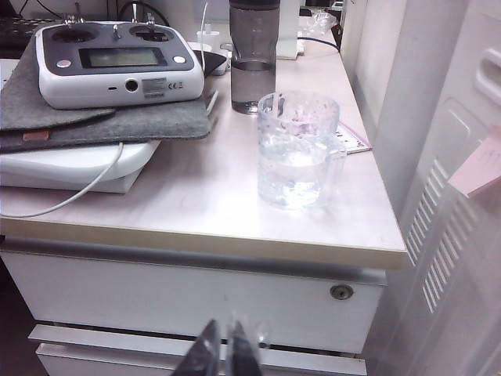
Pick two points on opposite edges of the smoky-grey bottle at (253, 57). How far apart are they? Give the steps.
Physical size ≈ 6.6 cm
Edge pixels: (232, 57), (275, 57)
Size in the image = 275 - 232 = 43 px
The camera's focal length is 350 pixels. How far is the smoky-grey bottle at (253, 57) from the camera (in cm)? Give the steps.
Distance = focal length * physical size / size in the image = 350 * 6.6 / 43 = 53.7 cm
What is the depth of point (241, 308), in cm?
41.9
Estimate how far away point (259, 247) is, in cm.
33.7
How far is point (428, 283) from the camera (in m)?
0.517
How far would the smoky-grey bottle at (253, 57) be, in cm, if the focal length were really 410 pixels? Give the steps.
Distance = focal length * physical size / size in the image = 410 * 6.6 / 43 = 62.9 cm
